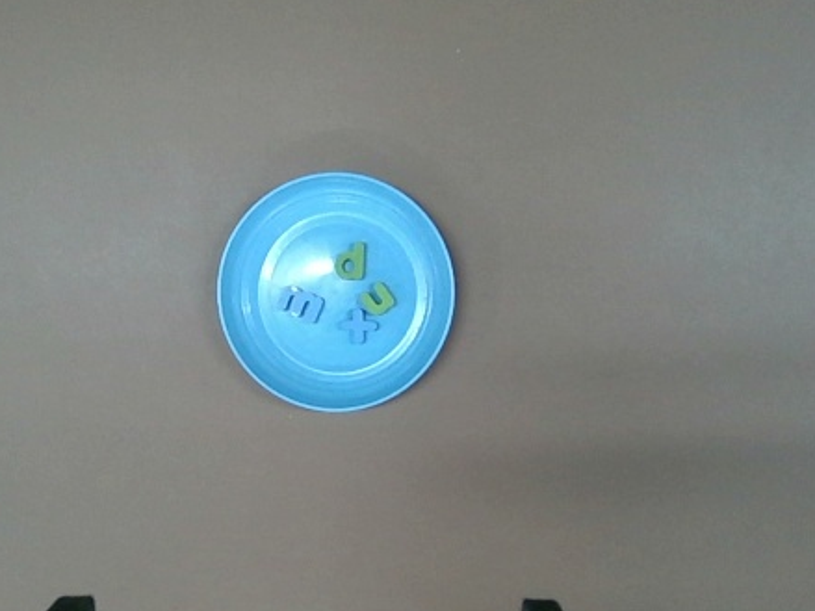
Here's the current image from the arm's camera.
The width across the blue plate works out to 0.198 m.
The picture puts the blue plate at a depth of 0.618 m.
